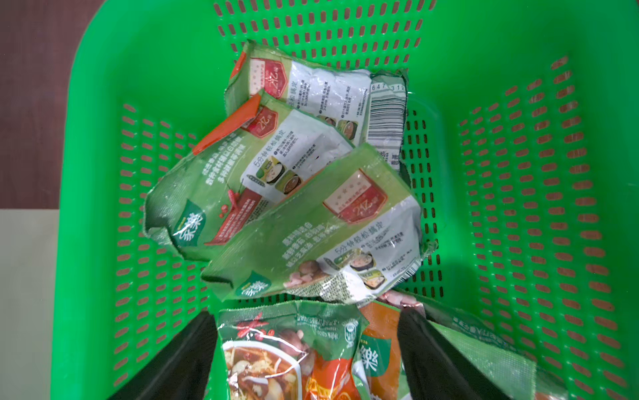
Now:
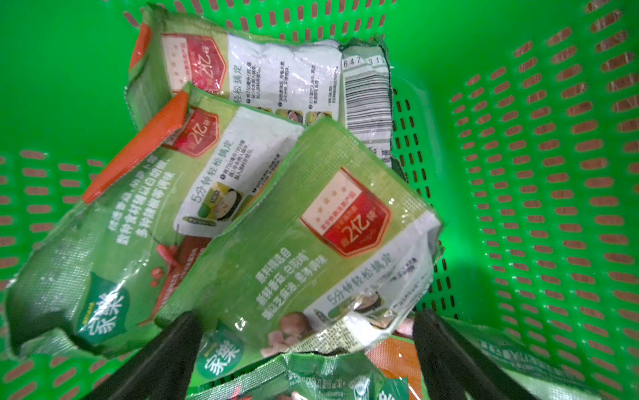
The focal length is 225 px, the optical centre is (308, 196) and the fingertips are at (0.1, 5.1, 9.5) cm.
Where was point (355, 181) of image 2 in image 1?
[367, 177]
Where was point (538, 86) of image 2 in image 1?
[519, 120]
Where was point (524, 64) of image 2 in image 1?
[511, 102]
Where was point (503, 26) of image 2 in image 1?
[497, 72]
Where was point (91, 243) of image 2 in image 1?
[190, 180]
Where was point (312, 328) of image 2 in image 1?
[321, 269]
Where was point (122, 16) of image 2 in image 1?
[229, 45]
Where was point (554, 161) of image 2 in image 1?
[526, 178]
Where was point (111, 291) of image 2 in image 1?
[197, 213]
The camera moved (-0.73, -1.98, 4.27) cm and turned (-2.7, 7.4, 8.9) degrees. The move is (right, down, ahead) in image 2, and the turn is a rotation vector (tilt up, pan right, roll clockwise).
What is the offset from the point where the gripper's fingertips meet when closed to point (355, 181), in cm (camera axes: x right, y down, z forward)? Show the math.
Match in image 1: (367, 177)
Lens distortion: small, but non-square pixels can throw off triangulation
Depth by eye ≈ 7.8 cm
Right of the camera = (x − centre x) × depth ÷ focal length = (355 − 308) × 7.8 ÷ 225 = 1.6 cm
Down from the camera = (y − centre y) × depth ÷ focal length = (181 − 196) × 7.8 ÷ 225 = -0.5 cm
From the fingertips = (right, down, depth) − fingertips = (1.6, -0.5, 7.8) − (0.1, 5.1, 9.5) = (1.5, -5.6, -1.7) cm
Would the fingertips close on that exact spot? no
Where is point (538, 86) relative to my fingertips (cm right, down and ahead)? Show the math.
Match in image 1: (519, 120)
Lens distortion: small
Corrected for the turn = (519, 120) rotated by (2.7, -7.4, -8.9) degrees = (460, 89)
Parallax in x = 460 − 538 = -78 px
Pixels from centre = 460 − 308 = 152 px
Depth = (focal length × move right − pixels from centre × move ahead) ÷ parallax = (225 × (-0.73) − 152 × 4.27) ÷ (-78) = (-164.25 − 649.04) ÷ (-78) = -813.29 ÷ (-78) = 10.4 cm
Right of the camera ≈ 10.7 cm
Down from the camera ≈ -4.8 cm
From the fingertips = (right, down, depth) − fingertips = (10.7, -4.8, 10.4) − (0.1, 5.1, 9.5) = (10.6, -9.9, 0.9) cm
Would the fingertips close on that exact spot? no
